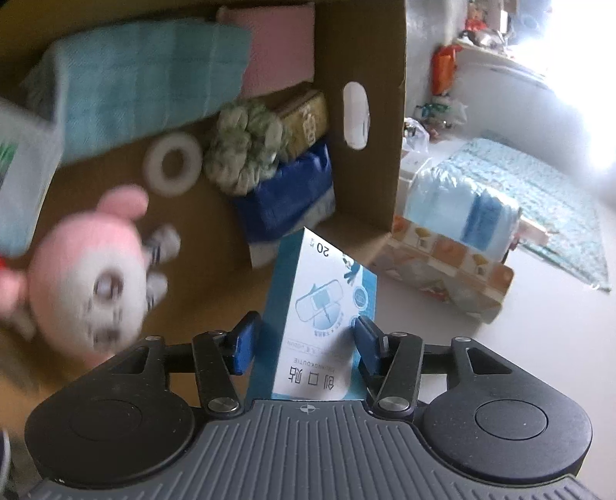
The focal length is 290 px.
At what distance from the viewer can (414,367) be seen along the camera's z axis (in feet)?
0.235

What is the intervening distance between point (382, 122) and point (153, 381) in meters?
0.278

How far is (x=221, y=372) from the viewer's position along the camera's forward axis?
0.242 ft

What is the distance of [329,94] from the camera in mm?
265

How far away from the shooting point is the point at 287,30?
182 mm

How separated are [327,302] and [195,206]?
0.149 metres

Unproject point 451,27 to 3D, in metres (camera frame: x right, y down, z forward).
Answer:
(1.133, -1.809, 1.558)

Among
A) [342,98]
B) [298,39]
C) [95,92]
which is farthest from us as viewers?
[342,98]

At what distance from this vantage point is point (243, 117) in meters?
0.193

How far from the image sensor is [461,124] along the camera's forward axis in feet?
5.680

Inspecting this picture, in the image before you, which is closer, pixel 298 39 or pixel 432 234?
pixel 298 39

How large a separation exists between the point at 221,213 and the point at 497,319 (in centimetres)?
90.9

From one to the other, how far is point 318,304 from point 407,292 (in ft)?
2.710

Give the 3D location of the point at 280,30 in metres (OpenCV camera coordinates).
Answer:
(-0.023, -0.177, 0.177)

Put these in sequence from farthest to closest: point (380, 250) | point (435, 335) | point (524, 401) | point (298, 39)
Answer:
point (435, 335) > point (380, 250) > point (298, 39) > point (524, 401)

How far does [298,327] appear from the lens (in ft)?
0.389

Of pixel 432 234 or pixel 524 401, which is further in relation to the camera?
pixel 432 234

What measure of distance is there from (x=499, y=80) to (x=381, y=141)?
2.172 meters

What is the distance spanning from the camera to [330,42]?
224 mm

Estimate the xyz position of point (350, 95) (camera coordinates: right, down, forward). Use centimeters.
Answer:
(4.1, -16.0, 25.7)

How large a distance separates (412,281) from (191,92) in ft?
2.526

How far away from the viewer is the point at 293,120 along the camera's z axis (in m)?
0.242

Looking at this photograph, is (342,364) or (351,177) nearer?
(342,364)
